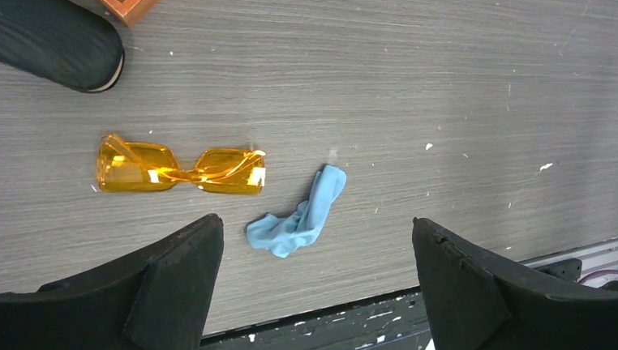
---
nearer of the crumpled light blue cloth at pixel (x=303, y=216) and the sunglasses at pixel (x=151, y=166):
sunglasses
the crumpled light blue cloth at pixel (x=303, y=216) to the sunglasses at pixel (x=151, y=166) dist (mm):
155
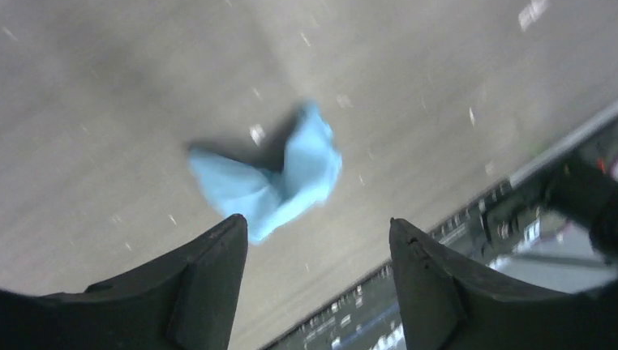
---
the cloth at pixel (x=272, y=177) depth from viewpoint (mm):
225
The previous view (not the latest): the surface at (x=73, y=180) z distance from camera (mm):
309
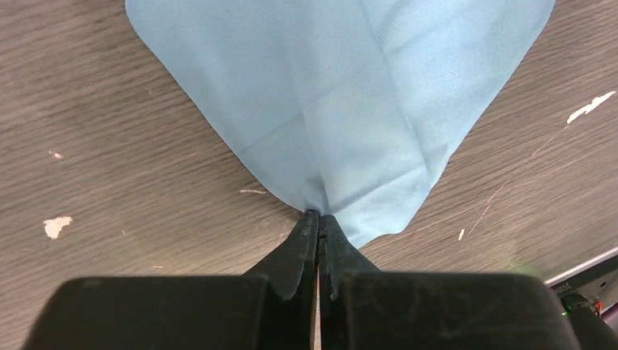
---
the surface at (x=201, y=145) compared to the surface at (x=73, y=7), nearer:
surface at (x=73, y=7)
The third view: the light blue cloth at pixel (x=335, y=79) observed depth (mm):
119
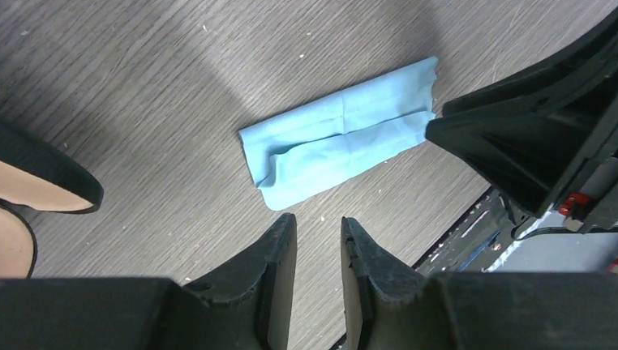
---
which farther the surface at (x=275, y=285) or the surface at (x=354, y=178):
surface at (x=354, y=178)
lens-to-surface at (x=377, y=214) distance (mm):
272
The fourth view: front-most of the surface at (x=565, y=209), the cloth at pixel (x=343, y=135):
surface at (x=565, y=209)
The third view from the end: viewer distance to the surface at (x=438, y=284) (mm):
84
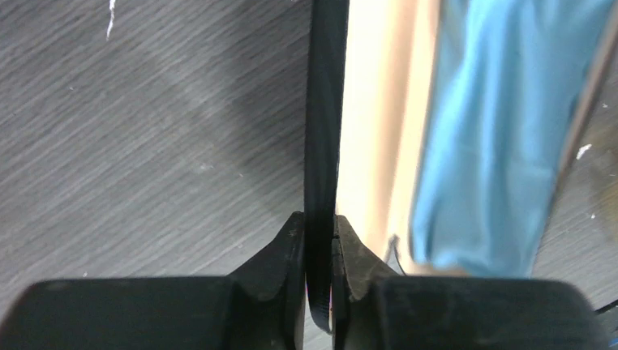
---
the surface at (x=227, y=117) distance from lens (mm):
147
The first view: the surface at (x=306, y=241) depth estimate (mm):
371
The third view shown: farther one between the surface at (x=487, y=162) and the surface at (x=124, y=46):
surface at (x=487, y=162)
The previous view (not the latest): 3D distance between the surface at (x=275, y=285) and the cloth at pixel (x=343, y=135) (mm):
153
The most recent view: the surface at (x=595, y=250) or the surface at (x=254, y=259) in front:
surface at (x=254, y=259)
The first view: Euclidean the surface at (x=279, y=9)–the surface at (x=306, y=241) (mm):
236
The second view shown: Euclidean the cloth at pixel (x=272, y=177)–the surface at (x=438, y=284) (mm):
153
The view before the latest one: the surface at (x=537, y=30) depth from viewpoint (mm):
265
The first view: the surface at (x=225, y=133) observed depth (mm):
347
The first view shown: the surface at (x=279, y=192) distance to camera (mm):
378
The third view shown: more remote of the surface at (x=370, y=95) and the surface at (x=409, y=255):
surface at (x=409, y=255)
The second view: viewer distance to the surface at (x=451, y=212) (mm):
347
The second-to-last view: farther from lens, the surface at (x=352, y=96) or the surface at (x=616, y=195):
surface at (x=352, y=96)
